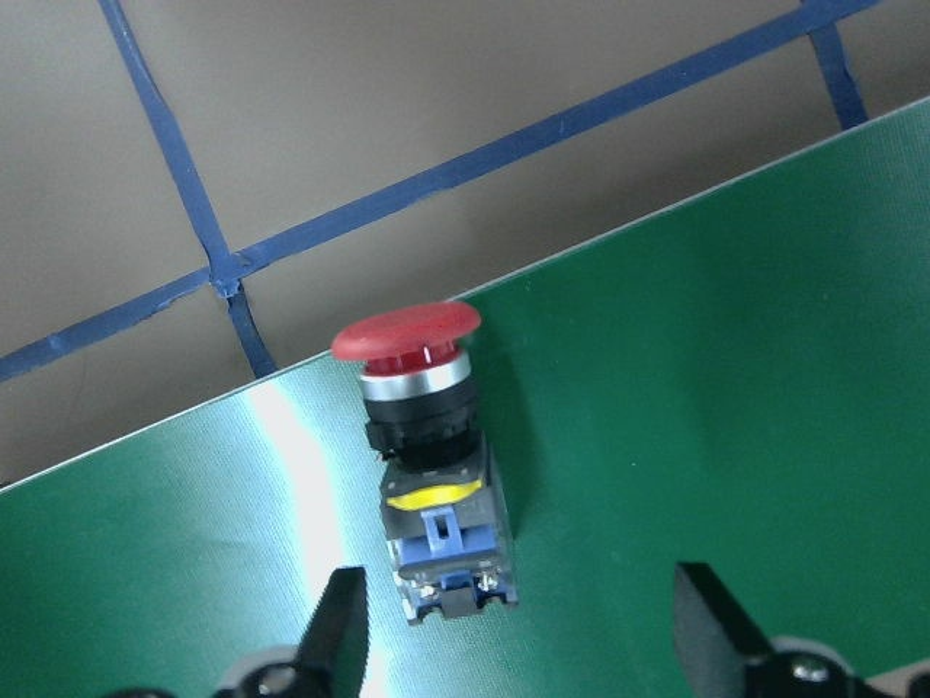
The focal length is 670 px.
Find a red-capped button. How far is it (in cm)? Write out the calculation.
Location: (404, 341)
Opposite edges: (338, 357), (480, 321)
Size in pixels = sqrt((480 - 338)**2 + (357 - 321)**2) = 146 px
Actual size ~ 4.0 cm
Depth = focal length * actual size / size in pixels = 670 * 4.0 / 146 = 18.4 cm
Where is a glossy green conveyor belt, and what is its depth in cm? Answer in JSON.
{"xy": [705, 378], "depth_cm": 19.1}
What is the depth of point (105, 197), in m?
0.27
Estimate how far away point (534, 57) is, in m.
0.25
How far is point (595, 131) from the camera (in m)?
0.25
